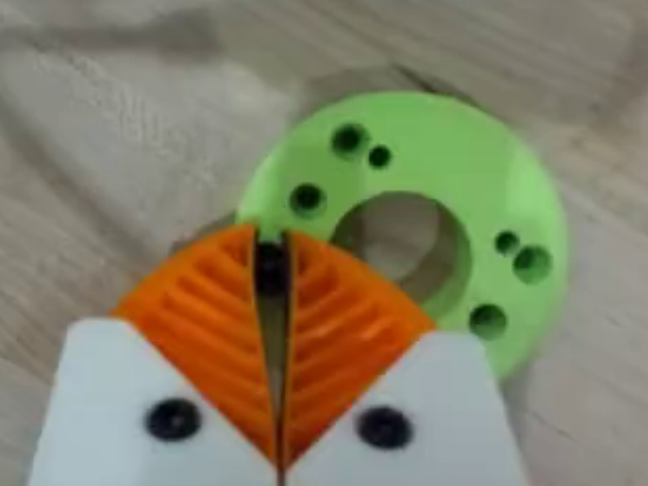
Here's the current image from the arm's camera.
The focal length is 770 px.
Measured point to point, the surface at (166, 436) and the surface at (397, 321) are 6cm apart.
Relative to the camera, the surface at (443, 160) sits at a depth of 20cm.
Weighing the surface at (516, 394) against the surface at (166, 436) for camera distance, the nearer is the surface at (166, 436).
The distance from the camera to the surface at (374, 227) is 22cm.
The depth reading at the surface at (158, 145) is 22cm.
